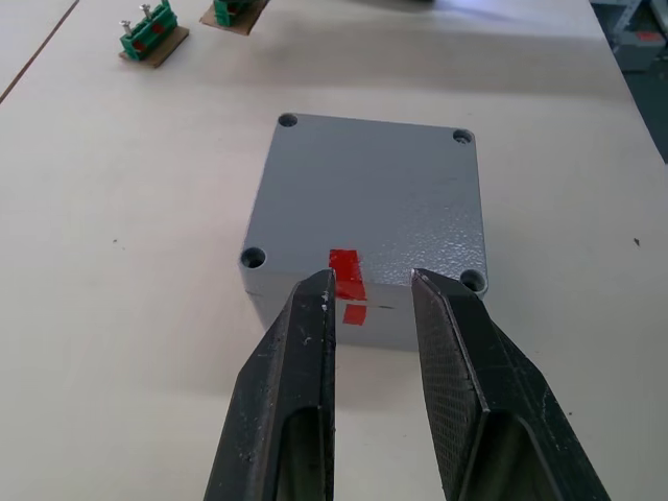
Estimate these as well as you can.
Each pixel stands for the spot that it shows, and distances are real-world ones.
Q1. Please compute the straight-line distance between the spot at pixel (130, 258) and the spot at pixel (328, 472).
A1. approximately 17.0 cm

Q2. Please compute the straight-line distance between the spot at pixel (4, 271) and the lid at pixel (365, 198).
A2. approximately 17.8 cm

Q3. Please compute the straight-line distance between the spot at pixel (151, 254) and the spot at pixel (408, 239).
A3. approximately 13.1 cm

Q4. Please compute the straight-line distance between the spot at pixel (140, 240) and the spot at pixel (621, 247).
A4. approximately 24.3 cm

Q5. closest to cam between the spot at pixel (4, 271) and the lid at pixel (365, 198)?
A5. the lid at pixel (365, 198)

Q6. Ranking the spot at pixel (328, 472) and the spot at pixel (130, 258) by distance from the camera, which comes out farther?
A6. the spot at pixel (130, 258)

